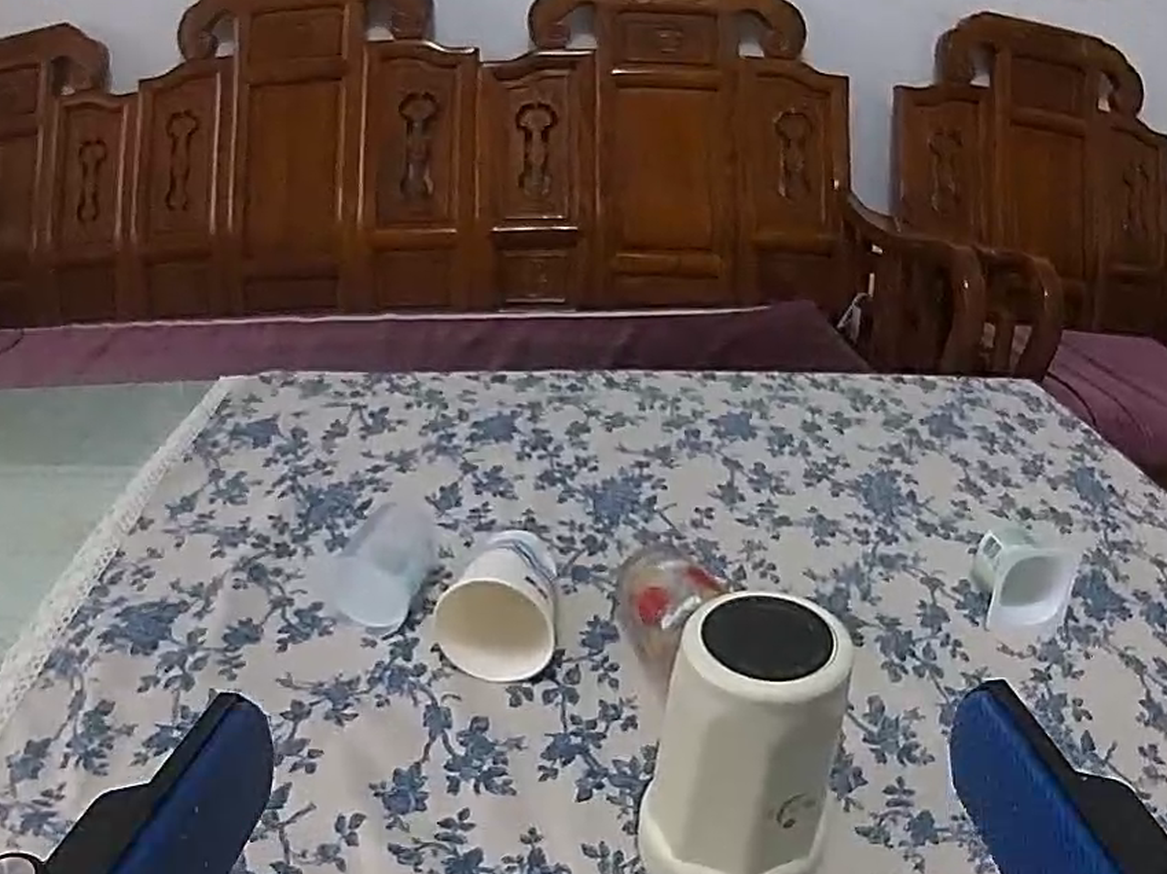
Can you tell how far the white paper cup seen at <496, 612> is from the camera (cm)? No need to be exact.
About 47 centimeters.

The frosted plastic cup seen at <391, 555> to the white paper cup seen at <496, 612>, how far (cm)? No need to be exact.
About 9 centimeters.

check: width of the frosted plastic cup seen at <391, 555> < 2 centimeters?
No.

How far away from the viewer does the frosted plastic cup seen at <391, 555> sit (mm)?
About 519 millimeters.

